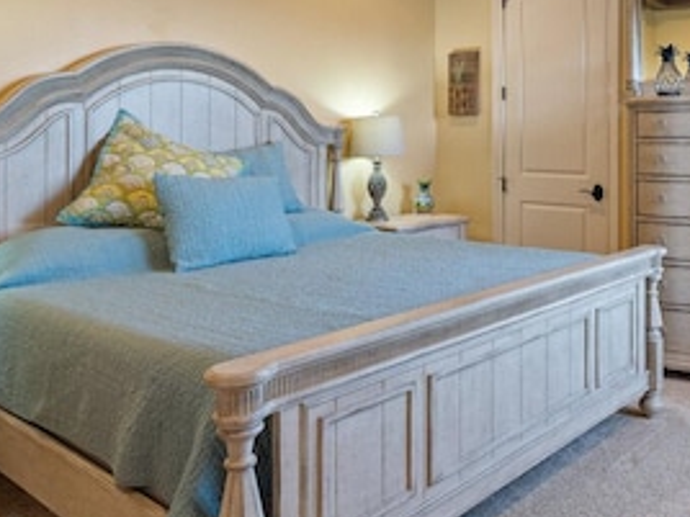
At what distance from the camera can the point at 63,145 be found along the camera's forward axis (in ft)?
11.4

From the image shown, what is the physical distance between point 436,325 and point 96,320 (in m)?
0.97

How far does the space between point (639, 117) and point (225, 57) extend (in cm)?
217

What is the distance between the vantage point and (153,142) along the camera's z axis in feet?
11.4

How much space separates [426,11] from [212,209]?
256cm

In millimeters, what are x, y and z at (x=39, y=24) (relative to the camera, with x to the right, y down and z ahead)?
(-1292, -1058, 3470)

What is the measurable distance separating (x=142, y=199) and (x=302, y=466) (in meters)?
1.84

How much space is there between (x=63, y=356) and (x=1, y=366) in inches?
17.9

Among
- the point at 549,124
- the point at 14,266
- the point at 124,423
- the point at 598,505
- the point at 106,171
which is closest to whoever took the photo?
the point at 124,423

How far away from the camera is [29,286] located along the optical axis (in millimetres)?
2828

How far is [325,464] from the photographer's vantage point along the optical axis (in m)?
1.87

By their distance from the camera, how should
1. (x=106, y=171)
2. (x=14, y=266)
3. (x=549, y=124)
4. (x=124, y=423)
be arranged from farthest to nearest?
1. (x=549, y=124)
2. (x=106, y=171)
3. (x=14, y=266)
4. (x=124, y=423)

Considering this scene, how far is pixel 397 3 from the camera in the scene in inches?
185

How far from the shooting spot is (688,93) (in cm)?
345

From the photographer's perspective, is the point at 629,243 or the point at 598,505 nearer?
the point at 598,505

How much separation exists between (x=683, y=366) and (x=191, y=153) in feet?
8.40

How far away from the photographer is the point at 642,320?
116 inches

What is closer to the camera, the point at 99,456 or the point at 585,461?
the point at 99,456

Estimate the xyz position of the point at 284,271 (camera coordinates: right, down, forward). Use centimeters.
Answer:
(-20, 3, 290)

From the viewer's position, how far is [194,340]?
1985 millimetres

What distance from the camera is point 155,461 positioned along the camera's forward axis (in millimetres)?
1920

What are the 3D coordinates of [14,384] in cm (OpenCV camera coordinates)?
(-97, 36, 261)

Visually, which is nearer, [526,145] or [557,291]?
[557,291]
